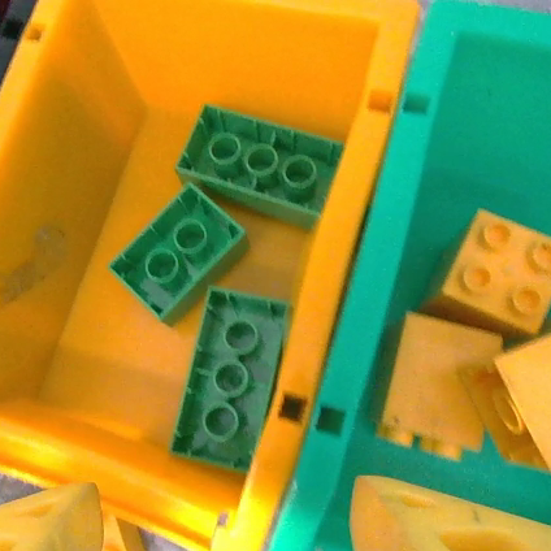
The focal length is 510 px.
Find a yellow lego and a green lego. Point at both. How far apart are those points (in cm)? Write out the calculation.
Yellow lego: at (498, 286), depth ≈ 16.2 cm
Green lego: at (273, 168), depth ≈ 19.5 cm
Offset in the image plane ≈ 8.3 cm
Depth offset = 19.5 - 16.2 = 3.3 cm
Straight-line distance = sqrt(offset in the image plane^2 + depth offset^2) = sqrt(8.3^2 + 3.3^2) = 8.9 cm
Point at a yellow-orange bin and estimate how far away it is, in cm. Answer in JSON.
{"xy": [51, 377], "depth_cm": 21.9}
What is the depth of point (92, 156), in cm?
20.5
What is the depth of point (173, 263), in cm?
20.1
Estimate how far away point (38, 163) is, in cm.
17.3
